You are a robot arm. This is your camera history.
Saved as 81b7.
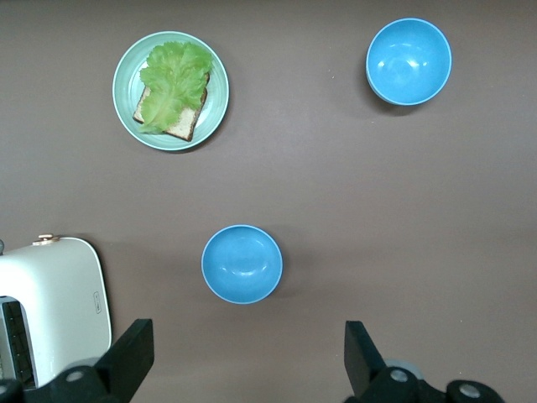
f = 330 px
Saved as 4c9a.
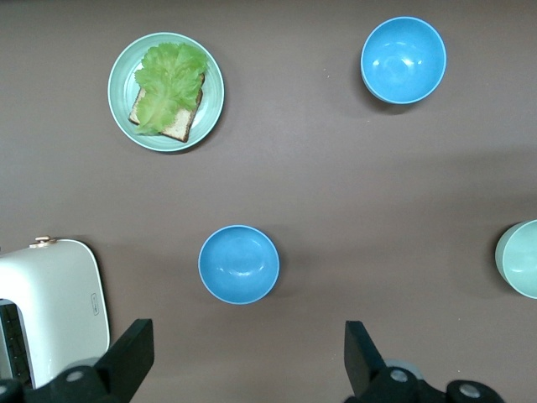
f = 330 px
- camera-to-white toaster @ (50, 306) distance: 45.7 cm
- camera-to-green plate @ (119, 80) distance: 55.4 cm
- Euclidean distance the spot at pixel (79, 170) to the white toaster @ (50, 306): 24.7 cm
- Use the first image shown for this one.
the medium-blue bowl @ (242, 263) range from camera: 57.9 cm
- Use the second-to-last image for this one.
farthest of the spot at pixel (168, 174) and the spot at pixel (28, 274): the spot at pixel (168, 174)
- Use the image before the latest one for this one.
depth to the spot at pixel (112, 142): 58.1 cm
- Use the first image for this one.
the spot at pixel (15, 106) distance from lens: 58.0 cm
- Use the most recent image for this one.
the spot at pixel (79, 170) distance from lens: 58.6 cm
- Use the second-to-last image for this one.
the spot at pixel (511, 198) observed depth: 57.1 cm
